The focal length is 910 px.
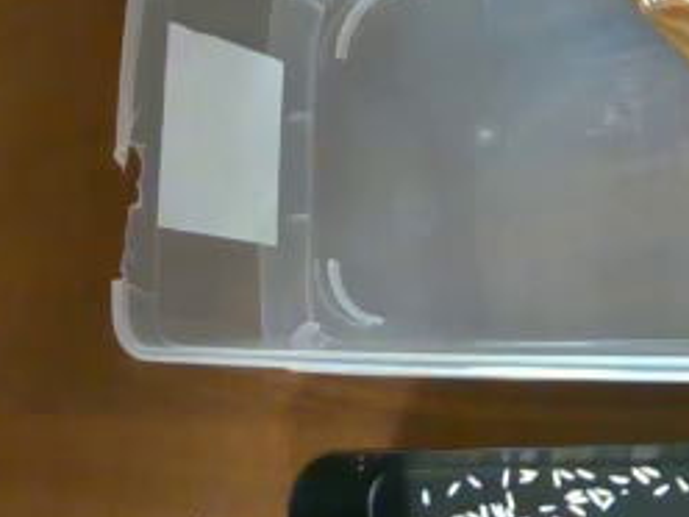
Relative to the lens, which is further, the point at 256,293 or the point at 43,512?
the point at 43,512

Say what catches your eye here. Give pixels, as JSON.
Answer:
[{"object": "clear tub", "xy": [284, 321]}]

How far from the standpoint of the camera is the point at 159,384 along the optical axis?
0.468 metres

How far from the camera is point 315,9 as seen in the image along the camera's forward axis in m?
0.414

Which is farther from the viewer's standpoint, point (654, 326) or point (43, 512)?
point (43, 512)

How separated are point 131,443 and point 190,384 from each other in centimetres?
5.5

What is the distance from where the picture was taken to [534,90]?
13.50 inches

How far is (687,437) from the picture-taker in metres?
0.298

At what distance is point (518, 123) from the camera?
1.133 feet

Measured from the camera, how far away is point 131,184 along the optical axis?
13.23 inches

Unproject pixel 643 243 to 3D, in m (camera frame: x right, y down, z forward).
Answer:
(0.102, -0.005, 0.309)

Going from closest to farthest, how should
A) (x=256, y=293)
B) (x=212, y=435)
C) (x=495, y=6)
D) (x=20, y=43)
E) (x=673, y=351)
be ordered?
1. (x=673, y=351)
2. (x=495, y=6)
3. (x=256, y=293)
4. (x=212, y=435)
5. (x=20, y=43)

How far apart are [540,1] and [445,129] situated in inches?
2.37

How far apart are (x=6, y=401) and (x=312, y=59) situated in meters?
0.300

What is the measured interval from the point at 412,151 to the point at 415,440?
119 mm

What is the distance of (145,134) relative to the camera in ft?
1.113

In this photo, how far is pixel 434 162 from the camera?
0.368 m

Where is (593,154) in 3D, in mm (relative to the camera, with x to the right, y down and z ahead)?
(89, -37, 325)
